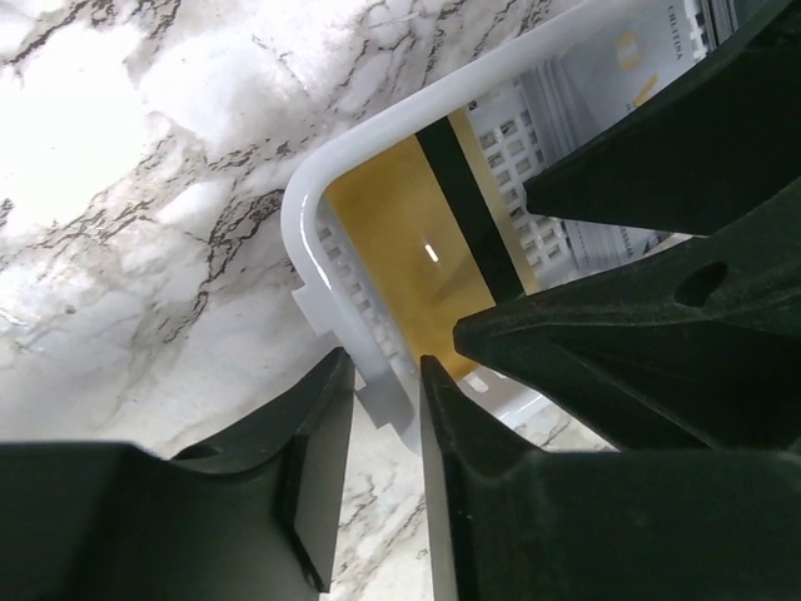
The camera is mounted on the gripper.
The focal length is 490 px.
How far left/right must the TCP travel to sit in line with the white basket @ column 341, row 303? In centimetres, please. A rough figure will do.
About 1cm left.
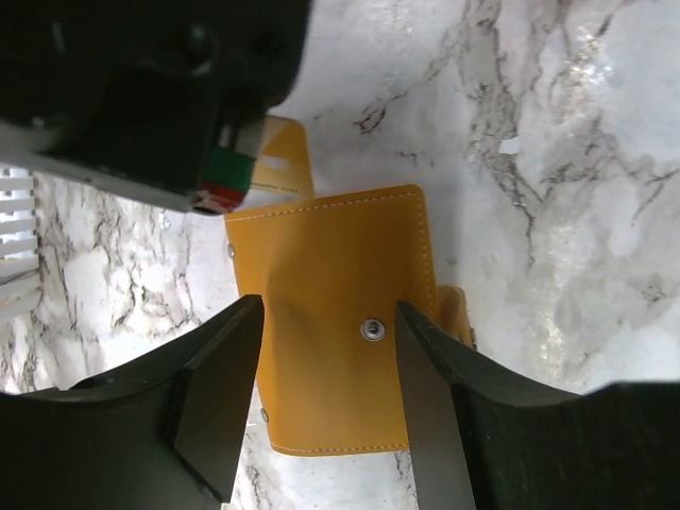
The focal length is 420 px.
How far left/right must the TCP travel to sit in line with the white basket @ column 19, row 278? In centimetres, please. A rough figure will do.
About 15cm left.
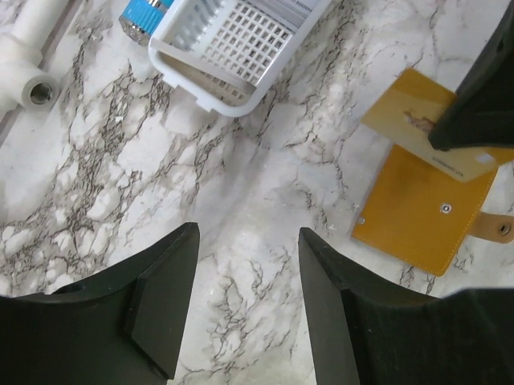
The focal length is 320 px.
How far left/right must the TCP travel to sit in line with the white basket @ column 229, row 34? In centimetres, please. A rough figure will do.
About 2cm left.
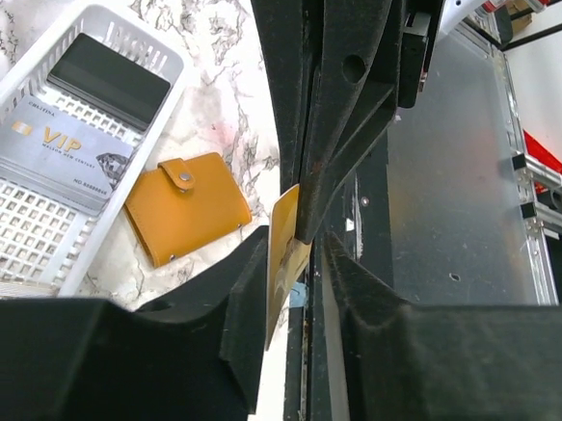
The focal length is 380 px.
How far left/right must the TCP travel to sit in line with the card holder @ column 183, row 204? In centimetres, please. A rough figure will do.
About 11cm left.
